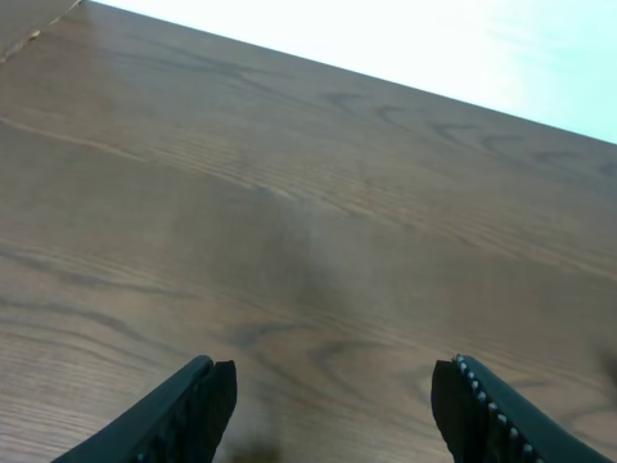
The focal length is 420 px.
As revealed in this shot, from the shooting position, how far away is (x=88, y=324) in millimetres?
477

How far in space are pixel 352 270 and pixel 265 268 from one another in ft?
0.379

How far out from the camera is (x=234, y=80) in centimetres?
75.0

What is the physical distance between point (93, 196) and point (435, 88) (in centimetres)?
62.4

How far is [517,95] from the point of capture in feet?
2.520

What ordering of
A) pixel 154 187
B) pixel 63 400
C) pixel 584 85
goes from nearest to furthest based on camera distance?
pixel 63 400 → pixel 154 187 → pixel 584 85

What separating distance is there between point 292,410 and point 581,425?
347 millimetres

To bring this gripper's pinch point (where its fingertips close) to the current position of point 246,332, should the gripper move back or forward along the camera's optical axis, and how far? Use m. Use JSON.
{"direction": "forward", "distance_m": 0.398}

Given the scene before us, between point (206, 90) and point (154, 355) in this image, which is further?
point (206, 90)

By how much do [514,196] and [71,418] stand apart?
0.677 meters

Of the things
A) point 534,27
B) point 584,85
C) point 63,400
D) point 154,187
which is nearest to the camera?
point 63,400

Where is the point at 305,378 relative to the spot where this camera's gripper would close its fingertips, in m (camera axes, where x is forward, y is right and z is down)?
(0.376, -0.008, 0.132)

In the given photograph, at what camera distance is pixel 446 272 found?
57.5 centimetres

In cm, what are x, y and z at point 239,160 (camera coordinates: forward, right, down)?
(64.4, -10.3, -10.8)

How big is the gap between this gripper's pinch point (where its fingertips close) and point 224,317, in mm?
423

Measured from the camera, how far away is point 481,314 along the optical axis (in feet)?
1.780

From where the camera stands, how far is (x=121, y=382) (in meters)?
0.448

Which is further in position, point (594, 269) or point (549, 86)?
point (549, 86)

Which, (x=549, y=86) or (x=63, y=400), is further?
(x=549, y=86)

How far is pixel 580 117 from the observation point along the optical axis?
76.8 centimetres

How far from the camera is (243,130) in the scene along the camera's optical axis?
0.681 meters

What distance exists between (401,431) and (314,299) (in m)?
0.182

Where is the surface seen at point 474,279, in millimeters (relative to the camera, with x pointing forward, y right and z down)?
(572, 234, 68)

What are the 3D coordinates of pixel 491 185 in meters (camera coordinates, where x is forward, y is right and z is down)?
(0.682, 0.308, -0.077)

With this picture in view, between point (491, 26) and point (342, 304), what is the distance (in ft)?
1.768

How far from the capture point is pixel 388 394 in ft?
1.544

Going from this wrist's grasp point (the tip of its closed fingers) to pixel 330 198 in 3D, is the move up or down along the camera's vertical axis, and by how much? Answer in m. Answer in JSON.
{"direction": "up", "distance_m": 0.083}
